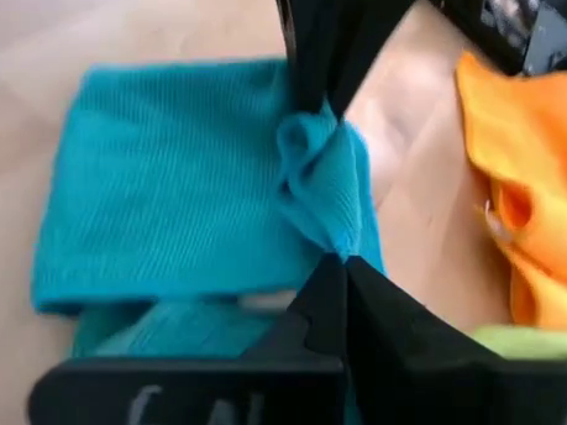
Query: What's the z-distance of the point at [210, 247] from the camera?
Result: Roughly 0.148 metres.
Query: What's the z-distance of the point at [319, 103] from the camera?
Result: Roughly 0.143 metres.
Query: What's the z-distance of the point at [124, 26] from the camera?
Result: Roughly 0.211 metres.
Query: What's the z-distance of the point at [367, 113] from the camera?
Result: Roughly 0.276 metres.
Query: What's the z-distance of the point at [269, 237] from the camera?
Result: Roughly 0.153 metres.
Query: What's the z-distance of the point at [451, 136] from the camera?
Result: Roughly 0.310 metres.
